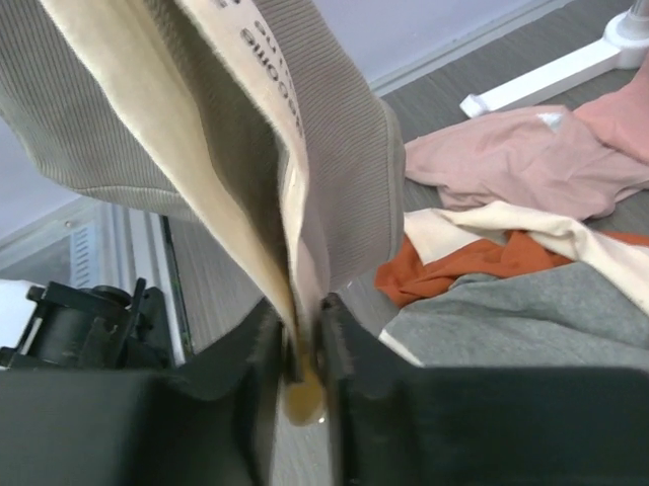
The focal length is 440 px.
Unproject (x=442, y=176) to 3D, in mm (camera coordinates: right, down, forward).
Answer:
(112, -63, 423)

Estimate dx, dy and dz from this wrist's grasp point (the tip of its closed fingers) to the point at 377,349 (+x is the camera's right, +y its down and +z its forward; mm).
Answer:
(20, 3, -55)

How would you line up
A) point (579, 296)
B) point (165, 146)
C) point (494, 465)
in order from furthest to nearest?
point (579, 296)
point (165, 146)
point (494, 465)

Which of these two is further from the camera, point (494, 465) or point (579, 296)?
point (579, 296)

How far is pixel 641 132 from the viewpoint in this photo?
0.38 meters

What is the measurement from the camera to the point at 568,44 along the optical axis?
1.649 feet

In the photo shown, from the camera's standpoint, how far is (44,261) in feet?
1.84

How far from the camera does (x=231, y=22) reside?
8.2 cm

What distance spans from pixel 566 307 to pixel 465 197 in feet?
0.43

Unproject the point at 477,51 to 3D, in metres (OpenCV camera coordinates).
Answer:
(0.185, -0.234, 0.541)

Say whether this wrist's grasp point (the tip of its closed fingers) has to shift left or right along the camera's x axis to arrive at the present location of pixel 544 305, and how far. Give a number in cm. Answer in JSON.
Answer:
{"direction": "right", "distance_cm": 16.7}

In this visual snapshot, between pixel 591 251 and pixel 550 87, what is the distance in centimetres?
21.7

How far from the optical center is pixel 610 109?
41.1 centimetres

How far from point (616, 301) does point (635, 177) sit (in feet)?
0.41

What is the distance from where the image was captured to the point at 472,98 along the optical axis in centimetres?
46.4

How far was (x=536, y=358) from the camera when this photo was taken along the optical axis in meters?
0.31

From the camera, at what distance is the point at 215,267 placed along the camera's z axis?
1.572 feet

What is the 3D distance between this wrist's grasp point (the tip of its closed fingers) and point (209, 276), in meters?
0.35

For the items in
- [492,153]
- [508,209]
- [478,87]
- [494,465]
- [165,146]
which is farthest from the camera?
[478,87]

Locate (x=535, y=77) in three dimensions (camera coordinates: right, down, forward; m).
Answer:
(0.220, -0.173, 0.464)

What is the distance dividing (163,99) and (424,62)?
0.56 m

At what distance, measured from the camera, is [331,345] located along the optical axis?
9.6 centimetres

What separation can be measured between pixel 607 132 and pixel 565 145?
36 millimetres

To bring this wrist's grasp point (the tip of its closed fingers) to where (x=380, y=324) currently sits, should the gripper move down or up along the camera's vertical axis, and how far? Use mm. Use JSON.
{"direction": "down", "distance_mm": 52}

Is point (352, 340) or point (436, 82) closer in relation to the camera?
point (352, 340)

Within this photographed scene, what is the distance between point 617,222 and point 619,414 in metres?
0.41
